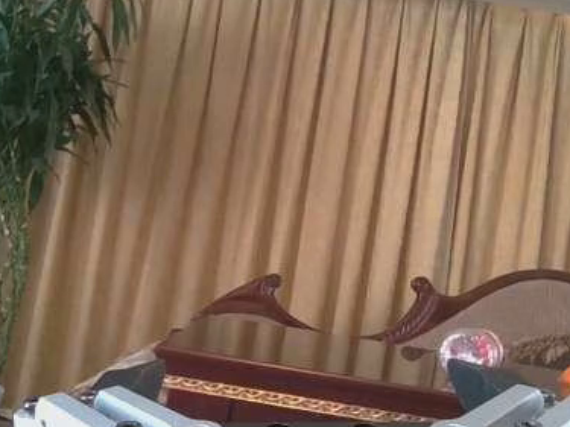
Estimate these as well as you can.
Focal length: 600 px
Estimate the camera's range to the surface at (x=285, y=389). 634mm
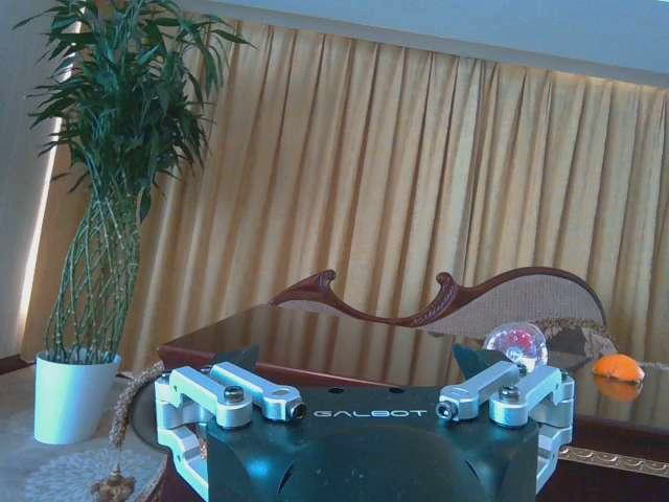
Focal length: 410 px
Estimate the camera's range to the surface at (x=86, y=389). 1745mm
